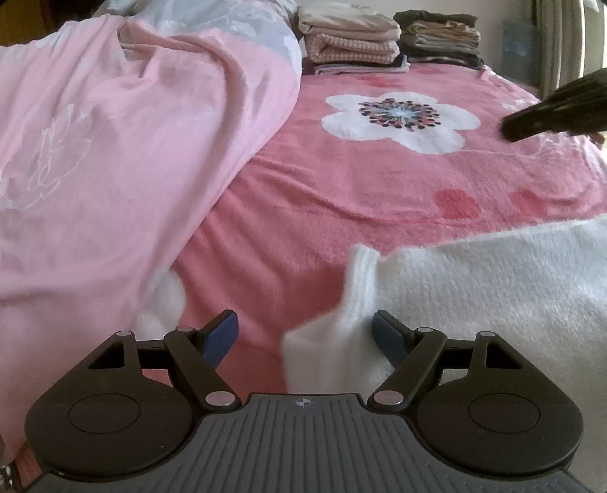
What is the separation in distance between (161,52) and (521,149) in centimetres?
50.0

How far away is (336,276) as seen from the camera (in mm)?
194

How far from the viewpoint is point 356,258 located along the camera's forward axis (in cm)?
17.2

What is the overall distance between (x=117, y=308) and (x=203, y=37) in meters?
0.36

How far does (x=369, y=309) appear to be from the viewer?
0.15 metres

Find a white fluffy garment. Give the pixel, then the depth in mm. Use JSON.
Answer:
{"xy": [474, 288], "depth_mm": 150}

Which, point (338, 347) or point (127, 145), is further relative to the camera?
point (127, 145)

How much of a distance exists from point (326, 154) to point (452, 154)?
0.510 ft

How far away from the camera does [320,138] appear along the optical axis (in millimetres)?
343

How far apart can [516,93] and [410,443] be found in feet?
2.41

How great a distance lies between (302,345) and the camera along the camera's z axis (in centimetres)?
14.1

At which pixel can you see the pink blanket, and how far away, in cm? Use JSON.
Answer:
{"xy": [323, 197], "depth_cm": 25.0}

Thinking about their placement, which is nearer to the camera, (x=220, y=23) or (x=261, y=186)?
(x=261, y=186)

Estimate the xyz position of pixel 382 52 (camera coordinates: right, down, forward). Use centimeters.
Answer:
(18.8, -47.6, 54.8)

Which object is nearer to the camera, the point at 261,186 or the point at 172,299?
the point at 172,299

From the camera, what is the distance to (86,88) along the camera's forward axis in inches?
8.10

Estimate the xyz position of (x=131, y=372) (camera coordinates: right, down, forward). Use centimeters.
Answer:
(-4.8, 3.5, 6.3)

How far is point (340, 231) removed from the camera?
22.5cm

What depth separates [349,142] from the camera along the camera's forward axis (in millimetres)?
332
